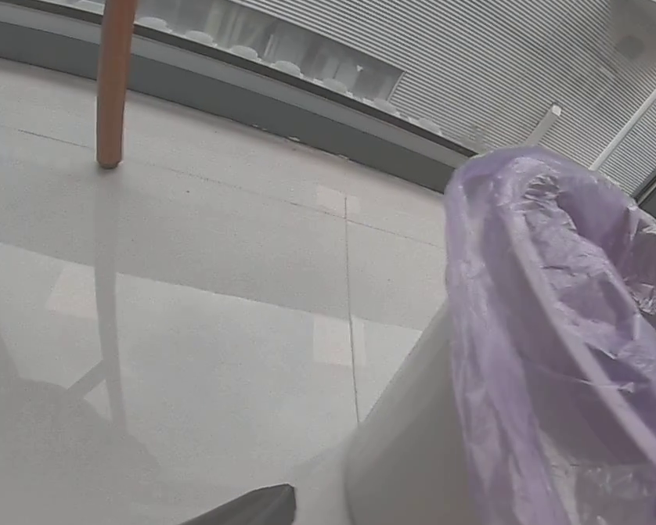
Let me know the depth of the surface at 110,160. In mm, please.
Roughly 403 millimetres.
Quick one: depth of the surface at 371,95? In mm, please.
Roughly 614 millimetres.
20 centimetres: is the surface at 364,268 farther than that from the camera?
Yes.
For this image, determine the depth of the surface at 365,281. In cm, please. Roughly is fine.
Roughly 43 centimetres.
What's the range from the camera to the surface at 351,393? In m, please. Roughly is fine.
Roughly 0.33 metres.
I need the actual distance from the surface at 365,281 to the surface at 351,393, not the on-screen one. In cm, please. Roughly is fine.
Roughly 13 centimetres.
